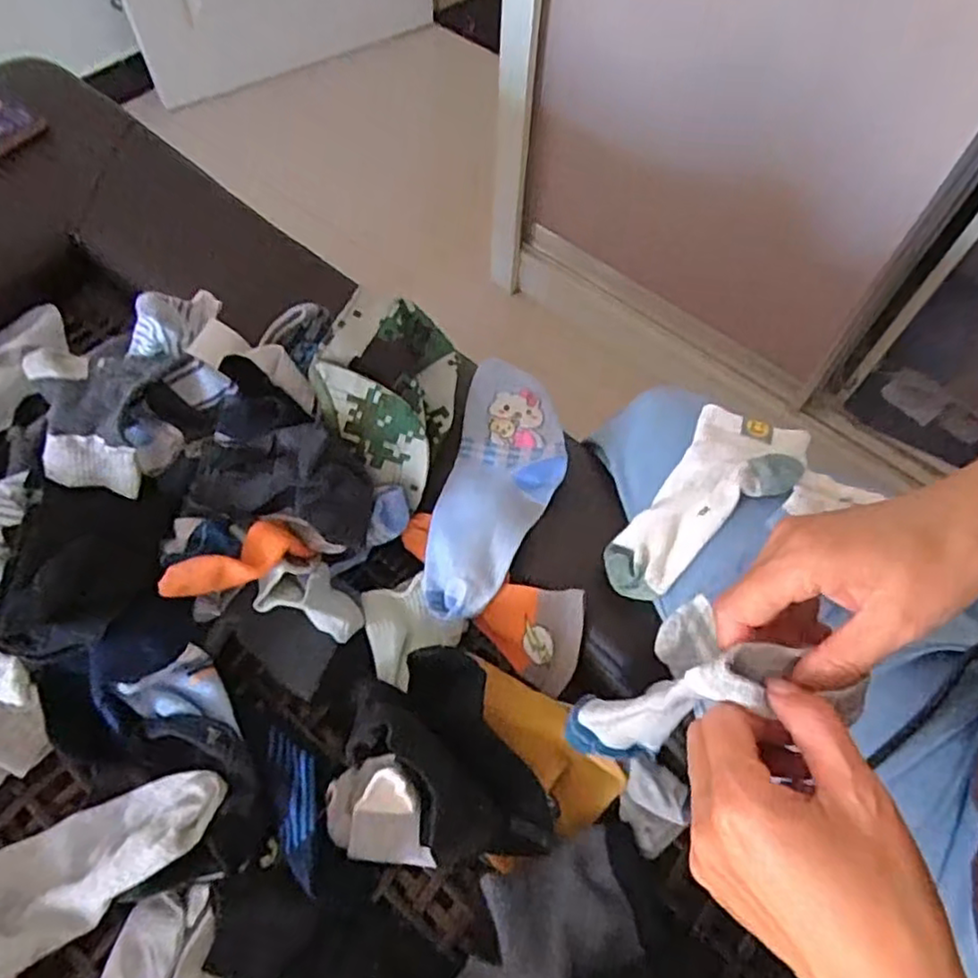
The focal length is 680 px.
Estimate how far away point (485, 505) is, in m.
0.506
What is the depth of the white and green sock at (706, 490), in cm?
46.6
